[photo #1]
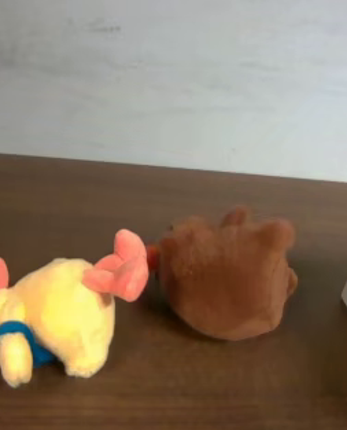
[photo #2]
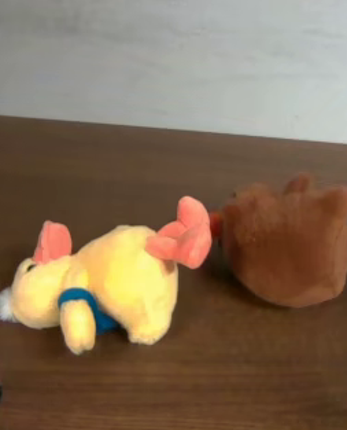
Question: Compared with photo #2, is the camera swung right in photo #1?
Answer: yes

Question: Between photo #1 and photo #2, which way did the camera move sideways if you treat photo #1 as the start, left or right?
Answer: left

